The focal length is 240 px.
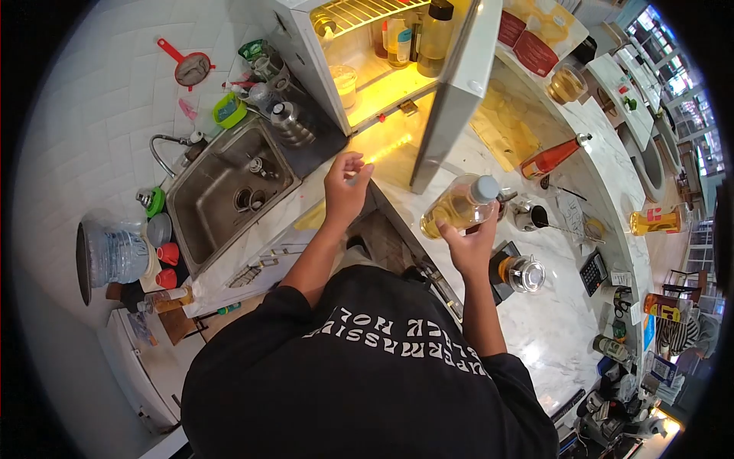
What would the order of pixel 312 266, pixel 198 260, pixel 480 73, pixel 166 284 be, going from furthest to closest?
pixel 198 260 → pixel 166 284 → pixel 312 266 → pixel 480 73

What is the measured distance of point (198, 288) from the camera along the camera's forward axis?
2.156ft

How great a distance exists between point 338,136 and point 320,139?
0.186 feet

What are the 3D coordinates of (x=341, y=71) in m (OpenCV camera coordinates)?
(-0.082, -0.436, 0.498)

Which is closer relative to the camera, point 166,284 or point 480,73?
point 480,73

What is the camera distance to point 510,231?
2.039 ft

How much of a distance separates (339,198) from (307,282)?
161 mm

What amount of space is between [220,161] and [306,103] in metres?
0.48

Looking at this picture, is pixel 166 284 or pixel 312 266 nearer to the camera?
pixel 312 266

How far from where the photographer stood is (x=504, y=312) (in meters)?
0.61

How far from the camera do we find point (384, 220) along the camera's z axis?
55.51 inches

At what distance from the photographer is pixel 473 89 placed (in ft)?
0.57

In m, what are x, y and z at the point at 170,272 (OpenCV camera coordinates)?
(-0.765, 0.131, 0.641)

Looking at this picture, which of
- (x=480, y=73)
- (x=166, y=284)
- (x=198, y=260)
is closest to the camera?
(x=480, y=73)

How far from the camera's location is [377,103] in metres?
0.62

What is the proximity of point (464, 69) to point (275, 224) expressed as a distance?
646mm

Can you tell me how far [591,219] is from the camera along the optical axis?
1.859 feet

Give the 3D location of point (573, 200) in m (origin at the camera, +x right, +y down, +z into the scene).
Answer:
(0.711, -0.132, 0.596)

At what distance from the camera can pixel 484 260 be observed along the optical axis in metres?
0.34

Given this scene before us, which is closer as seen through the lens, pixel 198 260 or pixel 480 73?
pixel 480 73

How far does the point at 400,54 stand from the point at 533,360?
1087 millimetres

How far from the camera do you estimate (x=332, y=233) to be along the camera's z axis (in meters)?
0.42

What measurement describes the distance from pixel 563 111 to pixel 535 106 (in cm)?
18.3
